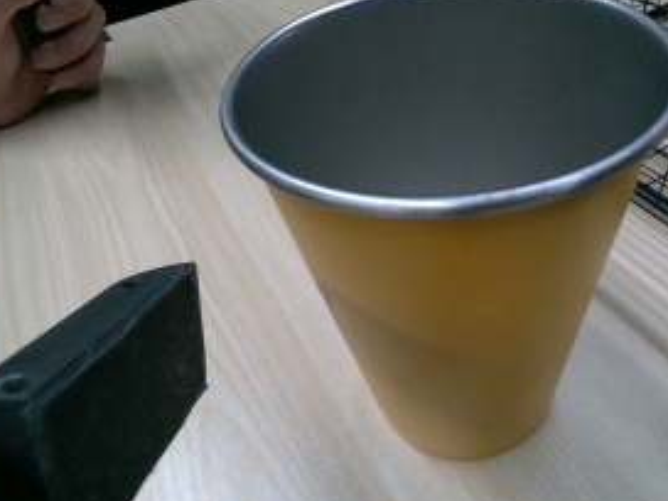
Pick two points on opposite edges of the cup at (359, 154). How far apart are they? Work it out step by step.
Real size ≈ 7.9 cm
Edges: (225, 94), (603, 264)
Size in pixels = √((603 - 225)² + (264 - 94)²) = 414 px
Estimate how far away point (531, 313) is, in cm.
10.1
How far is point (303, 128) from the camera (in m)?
0.127
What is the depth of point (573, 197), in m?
0.077
